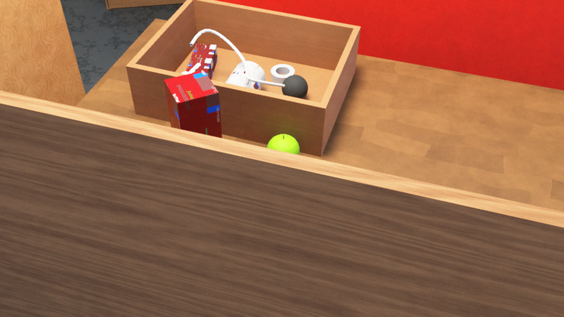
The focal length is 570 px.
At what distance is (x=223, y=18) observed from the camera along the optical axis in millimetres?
1305

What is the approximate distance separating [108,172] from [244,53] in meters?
0.746

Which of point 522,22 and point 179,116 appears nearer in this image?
point 179,116

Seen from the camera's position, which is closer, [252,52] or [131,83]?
[131,83]

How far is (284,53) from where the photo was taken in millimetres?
1317

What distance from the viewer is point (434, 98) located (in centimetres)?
124.2

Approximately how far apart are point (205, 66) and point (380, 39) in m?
0.607

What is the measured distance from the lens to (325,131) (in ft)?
3.550

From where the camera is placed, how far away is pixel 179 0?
2833 millimetres

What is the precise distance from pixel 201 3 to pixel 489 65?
0.814m

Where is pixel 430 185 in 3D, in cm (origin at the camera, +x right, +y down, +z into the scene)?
(14.5, 2.7, 55.4)

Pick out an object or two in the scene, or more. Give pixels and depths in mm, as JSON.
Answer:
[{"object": "ball", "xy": [295, 87], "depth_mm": 1180}]

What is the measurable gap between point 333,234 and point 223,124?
0.553 metres

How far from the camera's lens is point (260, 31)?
1297mm

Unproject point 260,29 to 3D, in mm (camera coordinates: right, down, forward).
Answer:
(-50, -294, 1295)

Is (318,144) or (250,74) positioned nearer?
(318,144)

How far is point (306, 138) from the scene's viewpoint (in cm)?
107.9

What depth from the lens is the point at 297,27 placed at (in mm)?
1260
